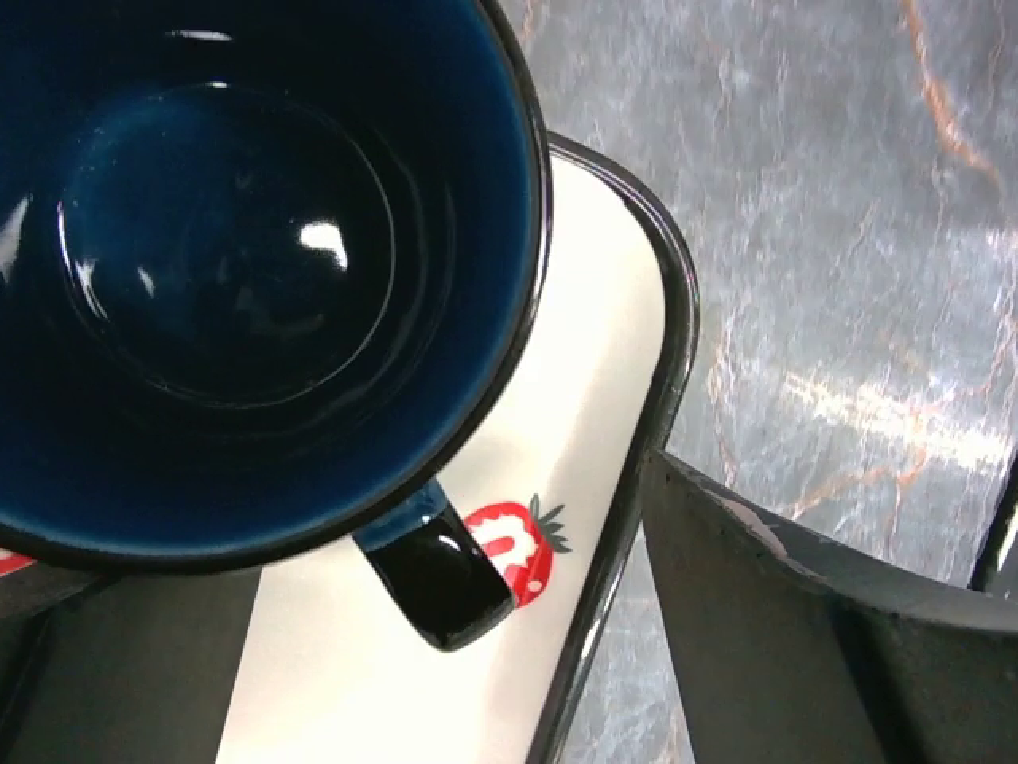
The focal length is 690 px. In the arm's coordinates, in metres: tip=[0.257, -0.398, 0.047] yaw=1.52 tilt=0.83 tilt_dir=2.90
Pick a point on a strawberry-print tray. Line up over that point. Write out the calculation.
Strawberry-print tray: at (350, 693)
Where the gripper would land: (429, 446)
Gap right in the picture: about -0.022 m
Gap up in the picture: about -0.065 m
Picture right, in the arm's axes = (cos(yaw), sin(yaw)) = (cos(1.52), sin(1.52)) = (0.051, 0.999)
Picture up, in the arm's axes = (-sin(yaw), cos(yaw)) = (-0.999, 0.051)
Move = gap right * picture right + gap up * picture up = -0.022 * (0.051, 0.999) + (-0.065) * (-0.999, 0.051) = (0.064, -0.025) m
Target = tip + move = (0.257, -0.398) + (0.064, -0.025) = (0.321, -0.423) m
Distance to move = sqrt(0.064^2 + (-0.025)^2) = 0.069 m
Lined up before the move (within 0.02 m)? 0.069 >= 0.02, so no
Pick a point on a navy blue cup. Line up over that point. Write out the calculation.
Navy blue cup: at (163, 222)
Where the gripper would land: (429, 446)
Gap right in the picture: about -0.058 m
Gap up in the picture: about 0.052 m
Picture right, in the arm's axes = (cos(yaw), sin(yaw)) = (cos(1.52), sin(1.52)) = (0.051, 0.999)
Picture up, in the arm's axes = (-sin(yaw), cos(yaw)) = (-0.999, 0.051)
Move = gap right * picture right + gap up * picture up = -0.058 * (0.051, 0.999) + 0.052 * (-0.999, 0.051) = (-0.055, -0.055) m
Target = tip + move = (0.257, -0.398) + (-0.055, -0.055) = (0.202, -0.453) m
Distance to move = sqrt((-0.055)^2 + (-0.055)^2) = 0.078 m
Lined up before the move (within 0.02 m)? 0.078 >= 0.02, so no
